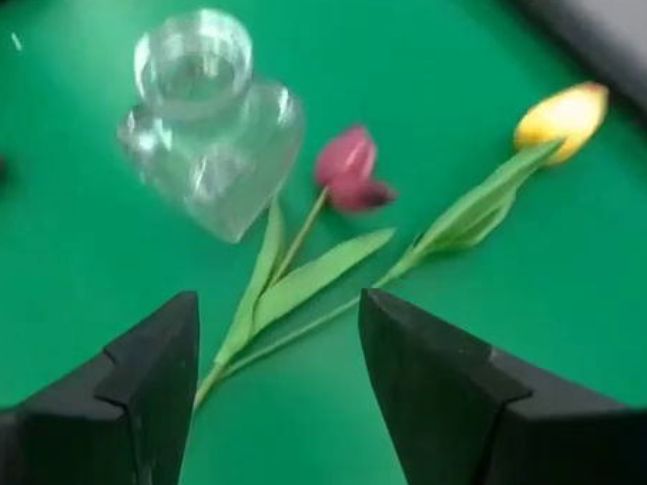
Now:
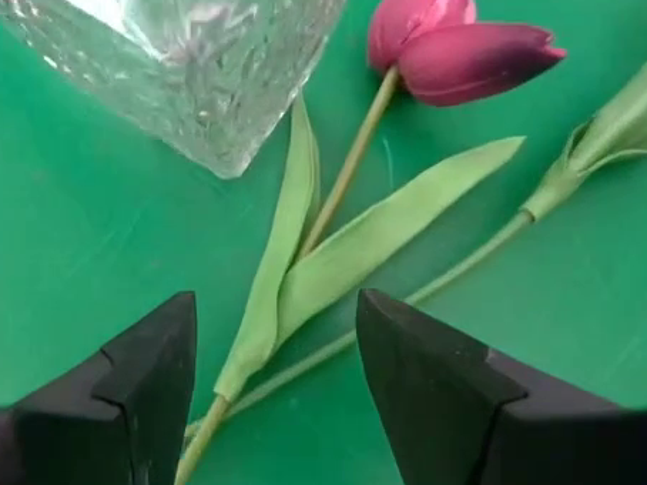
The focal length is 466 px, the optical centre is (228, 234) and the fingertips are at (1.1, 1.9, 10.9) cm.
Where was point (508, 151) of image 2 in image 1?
[384, 238]
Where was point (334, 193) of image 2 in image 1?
[289, 254]
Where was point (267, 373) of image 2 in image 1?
[246, 352]
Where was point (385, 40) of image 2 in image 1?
[323, 170]
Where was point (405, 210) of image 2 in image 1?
[328, 265]
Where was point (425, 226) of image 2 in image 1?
[335, 277]
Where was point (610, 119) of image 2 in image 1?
[437, 226]
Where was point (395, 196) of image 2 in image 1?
[324, 256]
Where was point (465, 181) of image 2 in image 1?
[361, 253]
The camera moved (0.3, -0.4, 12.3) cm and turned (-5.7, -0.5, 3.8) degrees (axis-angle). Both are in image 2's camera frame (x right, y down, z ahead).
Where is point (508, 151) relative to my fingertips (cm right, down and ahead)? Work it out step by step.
Same point in image 1: (384, 238)
Lens distortion: small
Corrected for the turn = (384, 238) rotated by (5.7, 0.5, -3.8) degrees = (388, 181)
Disparity in x = 388 − 508 = -120 px
Pixels from centre = 388 − 228 = 160 px
Depth = (focal length × move right − pixels from centre × move ahead) ÷ disparity = (466 × 0.3 − 160 × 12.3) ÷ (-120) = (139.8 − 1968) ÷ (-120) = -1828.2 ÷ (-120) = 15.2 cm
Right of the camera = (x − centre x) × depth ÷ focal length = (508 − 228) × 15.2 ÷ 466 = 9.1 cm
Down from the camera = (y − centre y) × depth ÷ focal length = (151 − 234) × 15.2 ÷ 466 = -2.7 cm
Offset = (right, down, depth) − fingertips = (9.1, -2.7, 15.2) − (1.1, 1.9, 10.9) = (8.0, -4.6, 4.3) cm
Between the fingers? no
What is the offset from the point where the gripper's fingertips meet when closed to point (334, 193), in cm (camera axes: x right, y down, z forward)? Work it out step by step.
Same point in image 1: (289, 254)
Lens distortion: small
Corrected for the turn = (289, 254) rotated by (5.7, 0.5, -3.8) degrees = (293, 203)
Disparity in x = 293 − 334 = -41 px
Pixels from centre = 293 − 228 = 65 px
Depth = (focal length × move right − pixels from centre × move ahead) ÷ disparity = (466 × 0.3 − 65 × 12.3) ÷ (-41) = (139.8 − 799.5) ÷ (-41) = -659.7 ÷ (-41) = 16.1 cm
Right of the camera = (x − centre x) × depth ÷ focal length = (334 − 228) × 16.1 ÷ 466 = 3.7 cm
Down from the camera = (y − centre y) × depth ÷ focal length = (193 − 234) × 16.1 ÷ 466 = -1.4 cm
Offset = (right, down, depth) − fingertips = (3.7, -1.4, 16.1) − (1.1, 1.9, 10.9) = (2.6, -3.3, 5.2) cm
Between the fingers? no
